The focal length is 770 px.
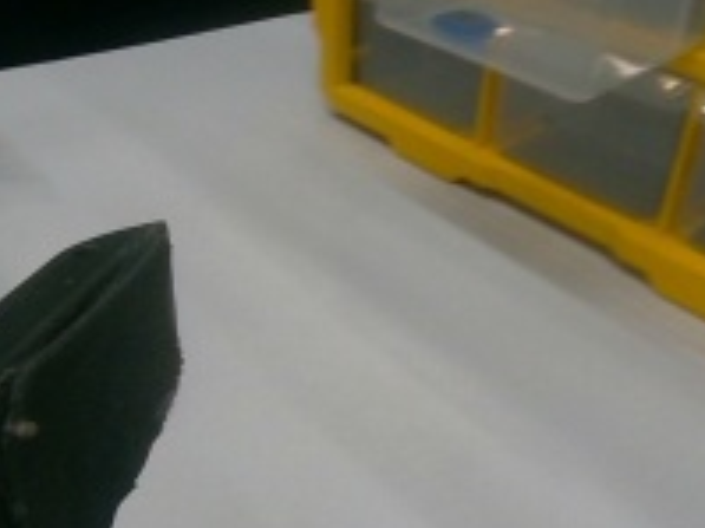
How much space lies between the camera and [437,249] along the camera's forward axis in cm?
40.2

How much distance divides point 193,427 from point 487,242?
7.32 inches

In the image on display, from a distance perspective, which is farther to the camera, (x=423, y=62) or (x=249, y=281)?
(x=423, y=62)

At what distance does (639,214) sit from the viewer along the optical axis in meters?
0.379

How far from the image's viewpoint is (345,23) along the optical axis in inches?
19.35

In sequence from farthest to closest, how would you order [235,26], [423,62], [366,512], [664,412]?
[235,26]
[423,62]
[664,412]
[366,512]

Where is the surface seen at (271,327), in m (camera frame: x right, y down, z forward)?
(-0.035, 0.028, 0.347)

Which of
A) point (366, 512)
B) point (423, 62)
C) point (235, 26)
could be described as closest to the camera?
point (366, 512)

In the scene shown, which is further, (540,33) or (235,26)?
(235,26)

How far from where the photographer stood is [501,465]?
0.938ft

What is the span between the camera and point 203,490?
27.6cm

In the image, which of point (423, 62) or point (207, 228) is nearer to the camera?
point (207, 228)

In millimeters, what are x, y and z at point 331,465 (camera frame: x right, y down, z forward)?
(-7, 73, 285)

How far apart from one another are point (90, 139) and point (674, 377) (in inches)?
14.44

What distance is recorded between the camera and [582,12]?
0.262 metres

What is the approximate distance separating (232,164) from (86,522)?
405 millimetres

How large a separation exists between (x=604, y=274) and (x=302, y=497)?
0.200 meters

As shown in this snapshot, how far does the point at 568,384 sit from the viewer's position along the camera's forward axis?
1.054 feet

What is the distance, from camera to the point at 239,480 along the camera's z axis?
0.280 m

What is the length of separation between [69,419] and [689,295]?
0.340 metres

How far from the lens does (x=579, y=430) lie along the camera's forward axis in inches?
11.82

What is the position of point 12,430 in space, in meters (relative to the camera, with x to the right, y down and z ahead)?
(-0.028, 0.014, 0.066)

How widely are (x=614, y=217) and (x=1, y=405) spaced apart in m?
0.361
